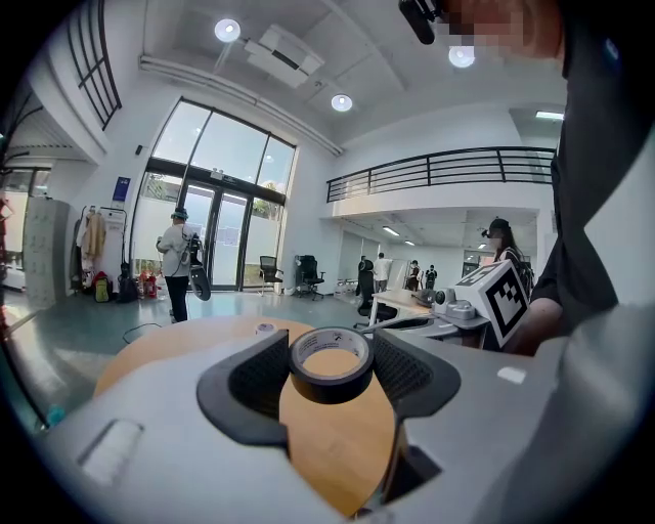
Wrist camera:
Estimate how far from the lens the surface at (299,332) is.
~77.7cm
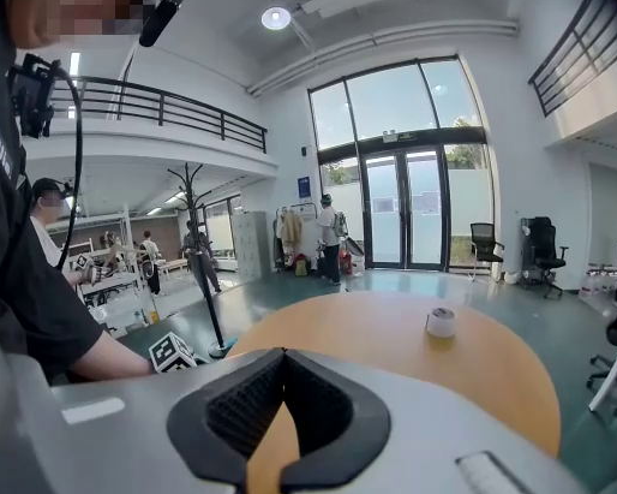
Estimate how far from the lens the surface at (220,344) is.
~146.9cm
